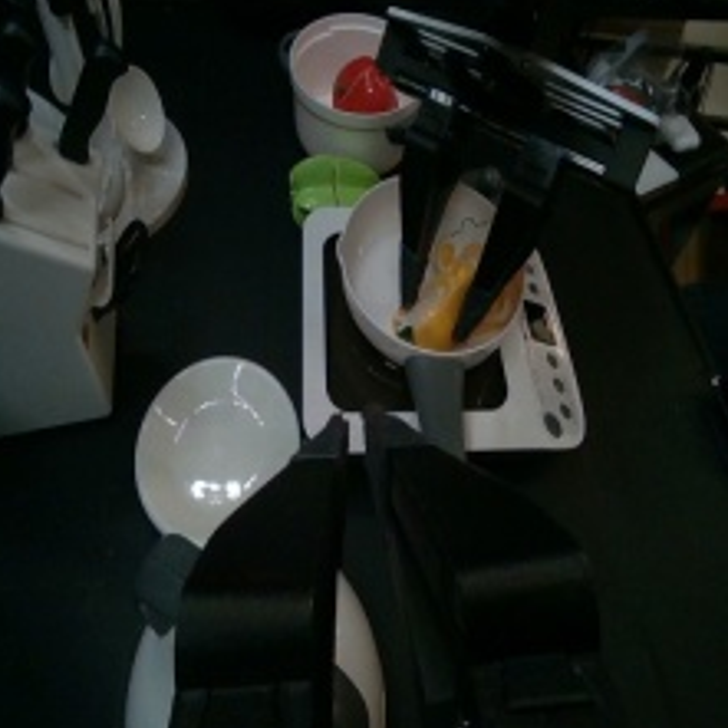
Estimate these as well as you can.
Please report how much more distance separates the camera from the spot at pixel (8, 340) than from the spot at pixel (627, 153).
0.075 m
Please report how much more distance separates the camera from the spot at pixel (360, 525) than from the spot at pixel (57, 321).
0.043 m
Please report how much more distance separates the camera from the spot at pixel (400, 680) than from the spot at pixel (525, 116).
0.067 m
If I'm looking through this camera, how far away is the spot at pixel (367, 271)?
0.386 m
